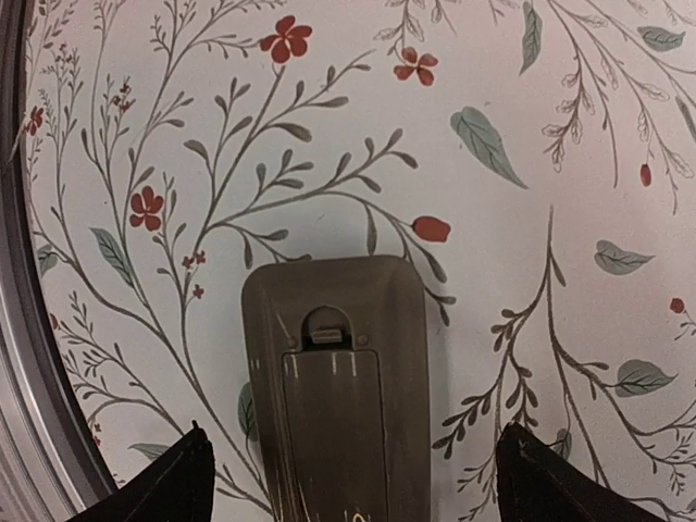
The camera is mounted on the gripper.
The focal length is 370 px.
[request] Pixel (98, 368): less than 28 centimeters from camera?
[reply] yep
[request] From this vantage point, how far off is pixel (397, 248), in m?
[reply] roughly 0.109 meters
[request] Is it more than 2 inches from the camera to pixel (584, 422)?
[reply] yep
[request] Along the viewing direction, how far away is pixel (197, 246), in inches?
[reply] roughly 4.5 inches
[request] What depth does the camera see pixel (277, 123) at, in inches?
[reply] roughly 4.4 inches
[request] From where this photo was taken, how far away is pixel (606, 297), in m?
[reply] roughly 0.102 meters
